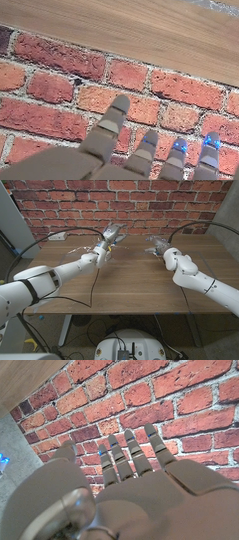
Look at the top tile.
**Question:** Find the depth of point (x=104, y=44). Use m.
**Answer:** Approximately 0.517 meters.

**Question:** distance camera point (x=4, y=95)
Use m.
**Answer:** That's 0.572 meters.

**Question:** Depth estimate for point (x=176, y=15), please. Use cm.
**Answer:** Point (x=176, y=15) sits about 33.5 centimeters away.

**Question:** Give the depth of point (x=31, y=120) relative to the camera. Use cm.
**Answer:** 55.6 centimeters from the camera.

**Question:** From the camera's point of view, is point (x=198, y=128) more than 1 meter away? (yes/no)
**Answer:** No

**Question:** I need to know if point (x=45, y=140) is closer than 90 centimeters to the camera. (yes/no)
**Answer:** Yes

